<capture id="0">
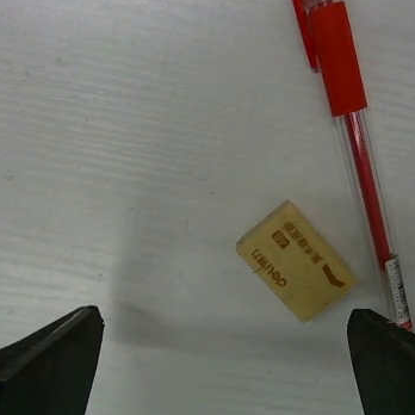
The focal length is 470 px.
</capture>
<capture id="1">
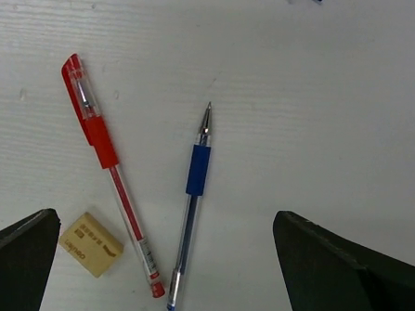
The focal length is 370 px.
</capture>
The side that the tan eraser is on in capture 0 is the right.
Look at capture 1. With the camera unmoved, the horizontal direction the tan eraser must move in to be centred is right.
